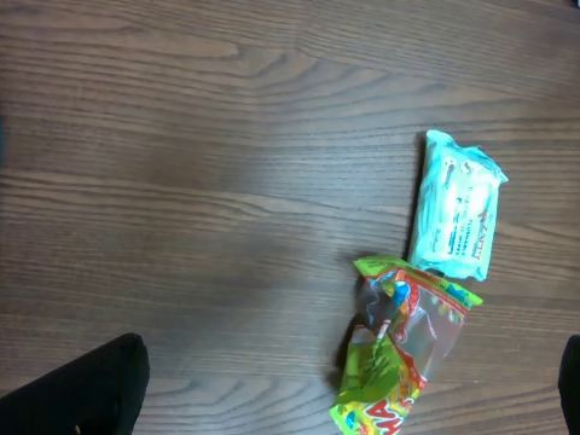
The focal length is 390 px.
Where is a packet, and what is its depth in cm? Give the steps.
Location: (463, 177)
Opposite edges: (449, 275), (468, 147)
Apparent span = √((468 - 449)² + (275 - 147)²) = 129 px
Physical span ≈ 11.3 cm
Depth = focal length · physical span / apparent span = 390 · 11.3 / 129 = 34.2 cm
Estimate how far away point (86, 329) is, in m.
0.314
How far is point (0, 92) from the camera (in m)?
0.292
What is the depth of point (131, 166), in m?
0.313
